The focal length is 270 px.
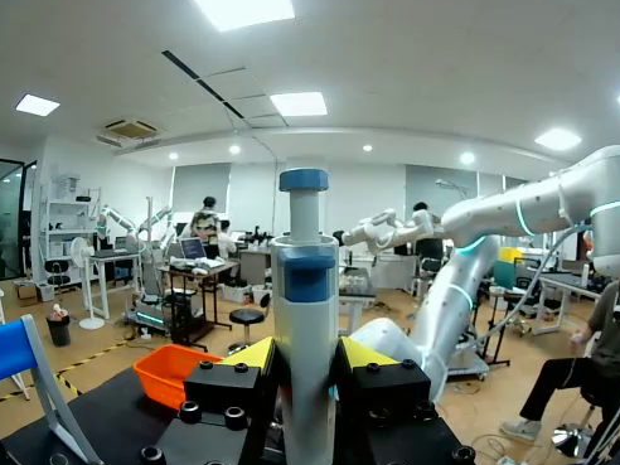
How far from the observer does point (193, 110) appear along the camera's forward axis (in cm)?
298.0

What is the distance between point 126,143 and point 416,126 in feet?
15.93

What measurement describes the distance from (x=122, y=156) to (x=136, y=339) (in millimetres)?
4095

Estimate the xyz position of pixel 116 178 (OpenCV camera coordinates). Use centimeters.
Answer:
(-388.4, -112.7, 429.0)

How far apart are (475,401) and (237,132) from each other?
170.22 inches

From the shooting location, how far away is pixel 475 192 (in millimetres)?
4931

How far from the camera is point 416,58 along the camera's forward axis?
1.81m

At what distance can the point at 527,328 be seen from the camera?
2449 mm

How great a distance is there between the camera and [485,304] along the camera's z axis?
3716mm

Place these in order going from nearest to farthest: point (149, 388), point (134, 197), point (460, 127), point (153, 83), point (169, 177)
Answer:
point (149, 388) → point (153, 83) → point (460, 127) → point (134, 197) → point (169, 177)

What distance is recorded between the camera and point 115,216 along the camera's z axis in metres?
2.25

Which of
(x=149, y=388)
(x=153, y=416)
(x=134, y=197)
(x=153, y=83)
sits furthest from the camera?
(x=134, y=197)

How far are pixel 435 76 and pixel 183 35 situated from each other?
87.71 inches

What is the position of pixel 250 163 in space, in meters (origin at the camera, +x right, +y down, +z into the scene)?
(-1.234, -1.443, 5.336)

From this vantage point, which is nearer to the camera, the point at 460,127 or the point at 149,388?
the point at 149,388

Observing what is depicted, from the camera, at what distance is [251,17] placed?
1334 millimetres

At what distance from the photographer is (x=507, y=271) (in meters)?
1.88

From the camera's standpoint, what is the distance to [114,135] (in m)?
3.33

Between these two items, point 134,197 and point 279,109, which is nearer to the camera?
point 279,109

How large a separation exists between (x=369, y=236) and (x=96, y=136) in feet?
14.58

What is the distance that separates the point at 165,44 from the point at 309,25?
3.868ft

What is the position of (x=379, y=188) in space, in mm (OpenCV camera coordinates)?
(1380, -873, 5118)

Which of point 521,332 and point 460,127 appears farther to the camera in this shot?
point 460,127
